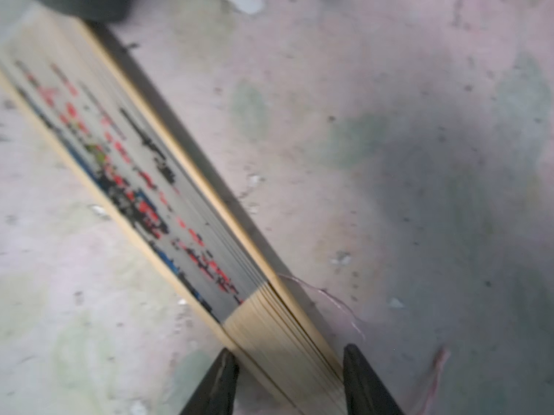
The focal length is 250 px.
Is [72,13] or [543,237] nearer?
[72,13]

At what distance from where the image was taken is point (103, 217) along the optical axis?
8.8 centimetres

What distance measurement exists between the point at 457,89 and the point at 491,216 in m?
0.053

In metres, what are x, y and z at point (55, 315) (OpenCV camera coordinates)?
(-0.077, 0.035, 0.087)

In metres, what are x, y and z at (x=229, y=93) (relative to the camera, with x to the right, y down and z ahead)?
(-0.017, -0.039, 0.092)

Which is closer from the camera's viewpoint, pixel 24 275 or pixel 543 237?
pixel 24 275

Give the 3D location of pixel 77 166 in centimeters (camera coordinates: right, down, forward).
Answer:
(-6.7, -1.3, 8.4)

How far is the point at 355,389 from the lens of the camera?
2.85 inches

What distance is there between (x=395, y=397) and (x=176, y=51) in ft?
0.504

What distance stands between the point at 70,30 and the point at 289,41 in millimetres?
74

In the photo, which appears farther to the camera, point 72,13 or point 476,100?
point 476,100

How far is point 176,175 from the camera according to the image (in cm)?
8.9

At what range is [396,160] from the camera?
0.330ft

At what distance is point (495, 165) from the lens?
4.16 inches

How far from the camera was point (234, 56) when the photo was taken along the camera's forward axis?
3.61 inches

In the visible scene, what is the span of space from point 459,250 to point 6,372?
177 mm

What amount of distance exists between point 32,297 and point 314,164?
109 millimetres

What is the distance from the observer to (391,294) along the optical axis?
0.333 feet

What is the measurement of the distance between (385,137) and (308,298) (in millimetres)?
68

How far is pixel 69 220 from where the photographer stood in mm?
87

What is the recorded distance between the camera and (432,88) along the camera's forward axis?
0.333 feet
